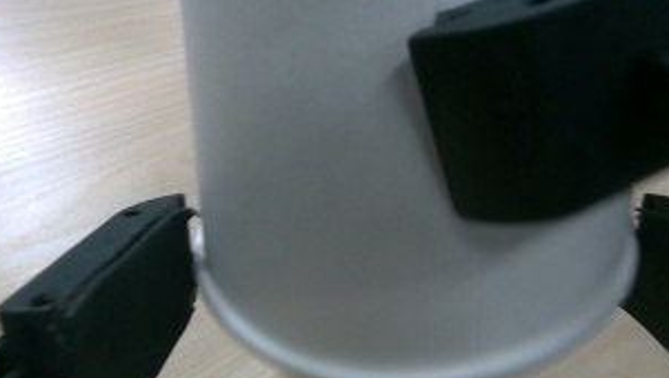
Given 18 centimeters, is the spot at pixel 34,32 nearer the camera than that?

no

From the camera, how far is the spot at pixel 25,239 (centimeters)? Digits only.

19.5

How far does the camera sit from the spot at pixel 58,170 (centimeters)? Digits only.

23.0

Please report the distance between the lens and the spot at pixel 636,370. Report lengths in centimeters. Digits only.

15.6

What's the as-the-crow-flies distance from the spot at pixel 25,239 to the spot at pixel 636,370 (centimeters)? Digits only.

22.8

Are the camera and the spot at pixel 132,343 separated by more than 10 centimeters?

no

